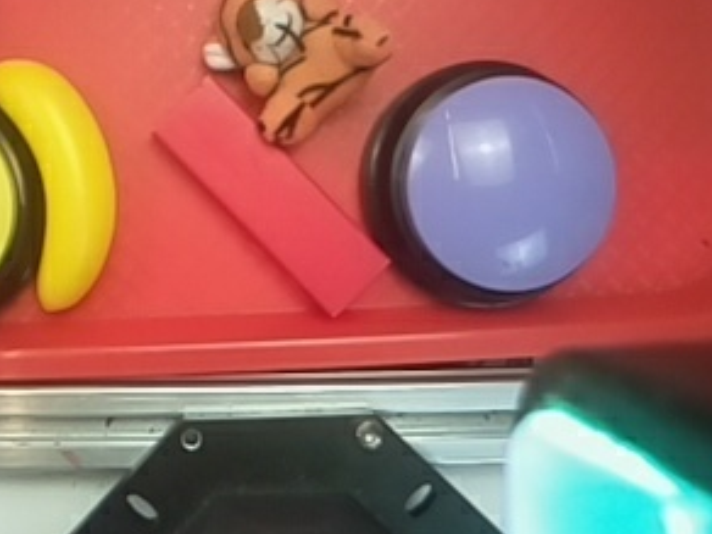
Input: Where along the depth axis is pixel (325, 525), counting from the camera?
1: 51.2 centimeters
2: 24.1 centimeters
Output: 2
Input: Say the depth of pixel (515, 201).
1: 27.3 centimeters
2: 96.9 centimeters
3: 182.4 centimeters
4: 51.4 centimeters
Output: 1
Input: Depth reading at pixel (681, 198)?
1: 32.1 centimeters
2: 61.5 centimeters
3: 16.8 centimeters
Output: 1
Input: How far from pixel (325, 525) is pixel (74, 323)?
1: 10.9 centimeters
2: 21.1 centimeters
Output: 1
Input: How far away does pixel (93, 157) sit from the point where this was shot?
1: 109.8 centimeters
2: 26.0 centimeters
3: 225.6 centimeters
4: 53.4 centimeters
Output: 2
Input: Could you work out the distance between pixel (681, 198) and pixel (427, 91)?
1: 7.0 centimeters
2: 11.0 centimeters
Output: 2
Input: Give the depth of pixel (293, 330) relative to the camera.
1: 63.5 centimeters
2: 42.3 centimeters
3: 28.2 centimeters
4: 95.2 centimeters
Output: 3
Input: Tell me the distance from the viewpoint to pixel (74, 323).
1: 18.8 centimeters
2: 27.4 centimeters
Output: 2
